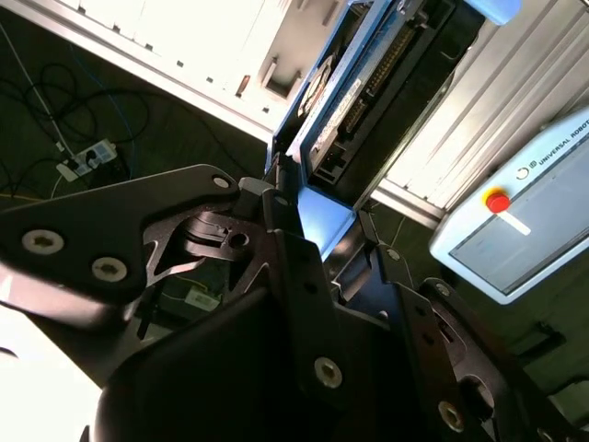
**Question:** Checking: how far is the spot at (565, 121) from my camera right now? [millimetres] No need to be exact.
**Answer:** Maybe 471 mm.

**Question:** Estimate depth: the spot at (71, 68). [millimetres] No need to be exact.
**Answer:** Somewhere near 1196 mm.

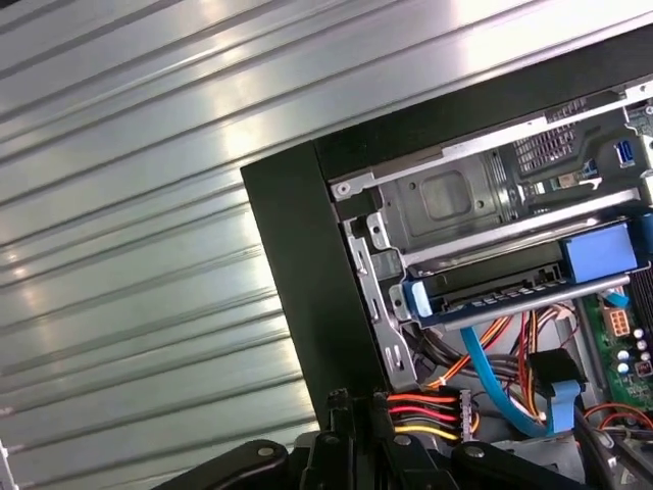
**Question:** Checking: how far is the spot at (606, 94) from my camera right now? [millimetres] No need to be exact.
**Answer:** Maybe 166 mm.

**Question:** Estimate depth: the spot at (487, 186). [millimetres] No need to be exact.
**Answer:** Somewhere near 336 mm.

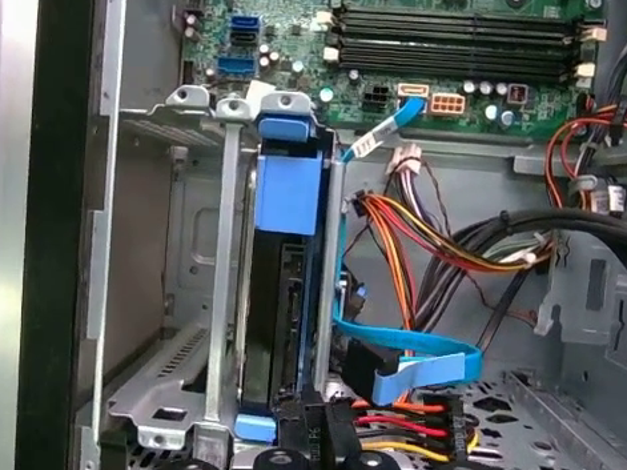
**Question:** Checking: how far is the spot at (164, 67) from my camera right now? [millimetres] No need to be exact.
**Answer:** Maybe 295 mm.

**Question:** Estimate depth: the spot at (361, 342). [millimetres] No need to be exact.
**Answer:** Somewhere near 148 mm.

